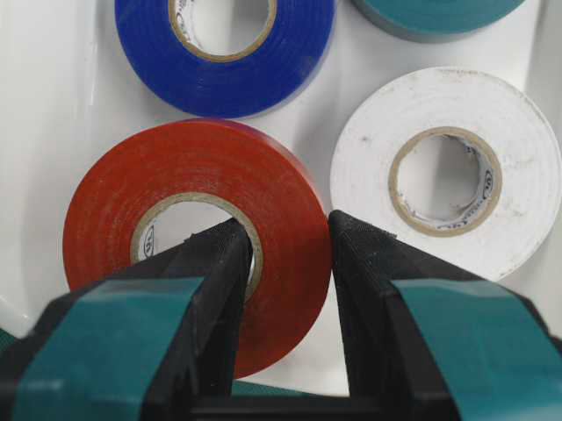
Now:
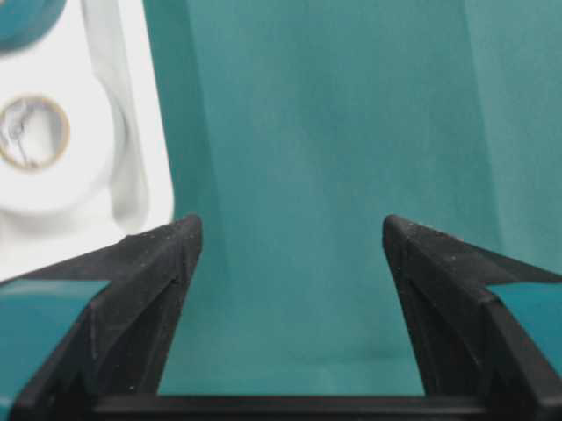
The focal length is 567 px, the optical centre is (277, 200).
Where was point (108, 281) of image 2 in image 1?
on the gripper
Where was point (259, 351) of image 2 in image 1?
out of view
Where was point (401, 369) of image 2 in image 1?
out of view
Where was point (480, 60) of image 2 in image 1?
out of view
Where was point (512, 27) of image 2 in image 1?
out of view
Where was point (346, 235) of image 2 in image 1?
out of view
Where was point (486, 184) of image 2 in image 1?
out of view
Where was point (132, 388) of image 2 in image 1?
on the gripper
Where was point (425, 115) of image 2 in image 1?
out of view
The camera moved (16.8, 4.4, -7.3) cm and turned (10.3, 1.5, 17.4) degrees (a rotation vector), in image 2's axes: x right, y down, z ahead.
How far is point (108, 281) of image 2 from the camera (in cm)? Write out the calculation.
In image 1: it moves with the camera, so can't triangulate
Depth: about 10.8 cm
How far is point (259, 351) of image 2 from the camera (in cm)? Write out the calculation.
In image 1: out of view, so can't triangulate
Depth: about 27.1 cm
